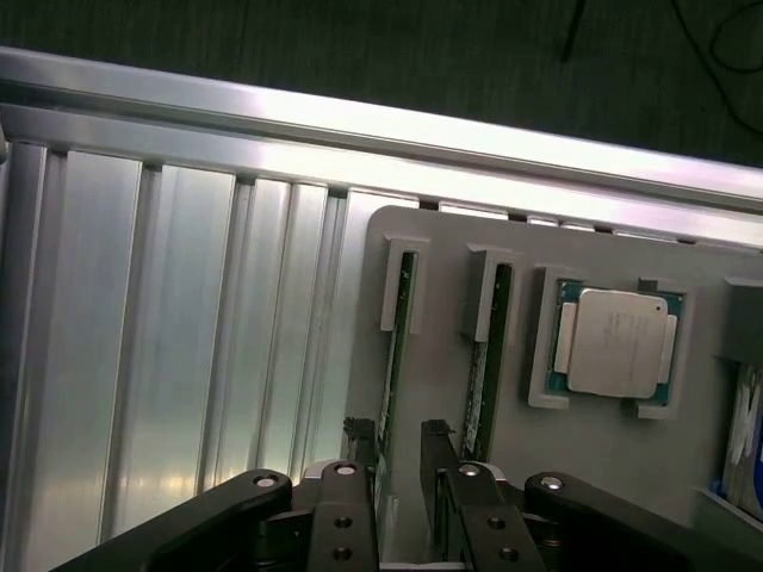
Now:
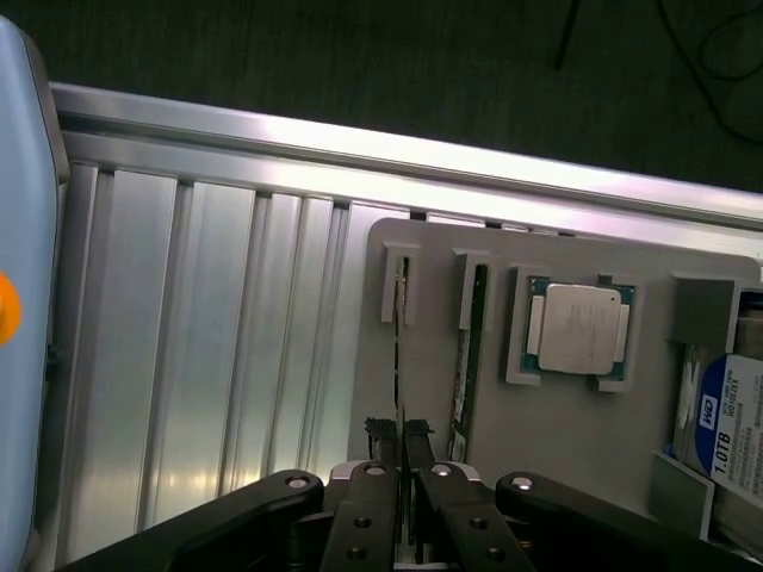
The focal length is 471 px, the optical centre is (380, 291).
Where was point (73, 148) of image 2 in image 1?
[18, 124]
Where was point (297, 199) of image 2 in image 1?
[285, 185]
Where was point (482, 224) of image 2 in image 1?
[504, 216]
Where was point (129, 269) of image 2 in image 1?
[86, 267]
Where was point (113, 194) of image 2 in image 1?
[66, 180]
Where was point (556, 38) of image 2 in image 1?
[564, 29]
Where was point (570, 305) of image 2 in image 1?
[607, 315]
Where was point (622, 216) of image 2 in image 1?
[666, 208]
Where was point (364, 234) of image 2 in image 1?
[363, 225]
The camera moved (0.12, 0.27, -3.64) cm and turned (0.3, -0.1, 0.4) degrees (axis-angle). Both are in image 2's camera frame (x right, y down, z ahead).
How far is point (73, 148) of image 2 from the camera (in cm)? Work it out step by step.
Same point in image 1: (18, 124)
Lens distortion: small
Corrected for the turn = (18, 124) rotated by (-0.3, 0.1, -0.4) degrees = (19, 130)
Shift in x = 19 - 73 = -54 px
Pixels from centre = 19 - 380 = -361 px
Depth = (focal length * move right - pixels from centre * move ahead) / shift = (471 * 0.12 - (-361) * (-3.64)) / (-54) = (56.52 - 1314.04) / (-54) = -1257.52 / (-54) = 23.3 cm
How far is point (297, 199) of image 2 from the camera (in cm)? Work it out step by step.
Same point in image 1: (285, 185)
Lens distortion: small
Corrected for the turn = (285, 185) rotated by (-0.3, 0.1, -0.4) degrees = (285, 188)
Shift in x = 285 - 297 = -12 px
Pixels from centre = 285 - 380 = -95 px
Depth = (focal length * move right - pixels from centre * move ahead) / shift = (471 * 0.12 - (-95) * (-3.64)) / (-12) = (56.52 - 345.8) / (-12) = -289.28 / (-12) = 24.1 cm
